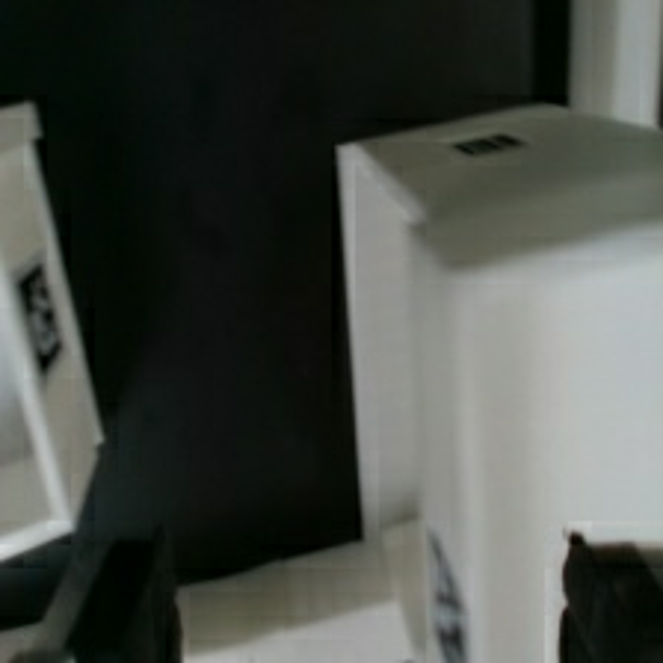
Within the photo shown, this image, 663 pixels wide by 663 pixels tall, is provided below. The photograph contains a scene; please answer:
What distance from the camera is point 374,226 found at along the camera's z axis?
215mm

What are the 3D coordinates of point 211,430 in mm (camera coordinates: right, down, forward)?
(-58, 27, 219)

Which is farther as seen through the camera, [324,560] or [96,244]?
[324,560]

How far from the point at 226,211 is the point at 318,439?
0.08 metres

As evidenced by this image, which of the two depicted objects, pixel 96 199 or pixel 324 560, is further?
pixel 324 560

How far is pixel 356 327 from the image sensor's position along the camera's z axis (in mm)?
222

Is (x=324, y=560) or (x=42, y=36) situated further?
(x=324, y=560)

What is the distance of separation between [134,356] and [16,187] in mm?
58

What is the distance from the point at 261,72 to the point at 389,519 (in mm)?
139

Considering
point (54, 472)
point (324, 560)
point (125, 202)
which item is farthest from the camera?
point (324, 560)

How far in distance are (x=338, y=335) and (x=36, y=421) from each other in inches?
4.79

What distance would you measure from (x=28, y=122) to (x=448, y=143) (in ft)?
0.53

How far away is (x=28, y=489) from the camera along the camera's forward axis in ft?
0.62

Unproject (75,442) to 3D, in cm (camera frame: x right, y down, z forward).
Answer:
(-10.3, 2.6, 18.6)

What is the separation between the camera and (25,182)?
0.585 ft

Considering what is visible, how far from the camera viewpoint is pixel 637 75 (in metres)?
0.20

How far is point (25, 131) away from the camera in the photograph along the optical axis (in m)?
0.18

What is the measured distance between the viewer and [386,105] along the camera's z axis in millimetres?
206

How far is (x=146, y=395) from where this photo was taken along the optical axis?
210mm

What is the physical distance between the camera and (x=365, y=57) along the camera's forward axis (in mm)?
201

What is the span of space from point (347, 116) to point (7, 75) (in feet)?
0.44

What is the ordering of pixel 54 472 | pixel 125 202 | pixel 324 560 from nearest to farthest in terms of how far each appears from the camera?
pixel 54 472 → pixel 125 202 → pixel 324 560

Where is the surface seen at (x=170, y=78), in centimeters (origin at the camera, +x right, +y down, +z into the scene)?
(-6.7, -5.6, 18.9)
